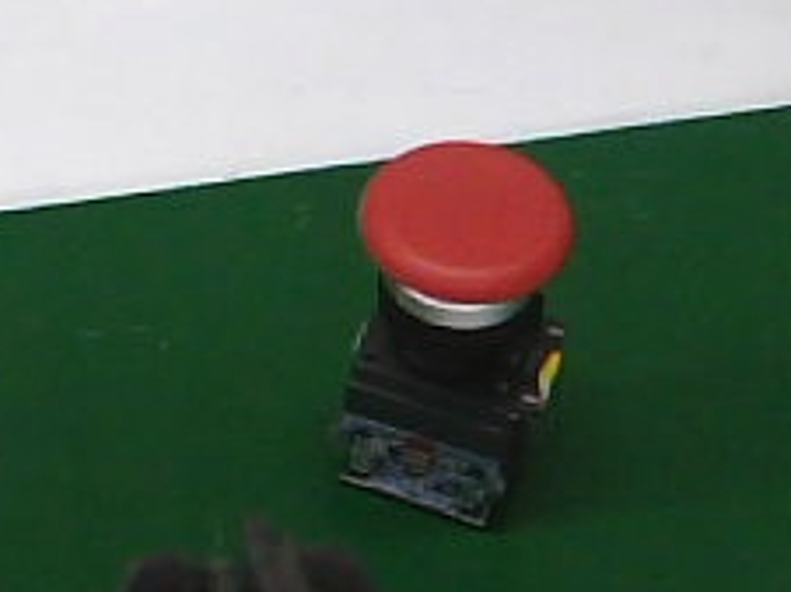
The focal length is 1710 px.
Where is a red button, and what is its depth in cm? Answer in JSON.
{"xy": [463, 218], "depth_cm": 29.6}
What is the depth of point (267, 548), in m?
0.117
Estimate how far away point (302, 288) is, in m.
0.390
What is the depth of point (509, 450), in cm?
32.6
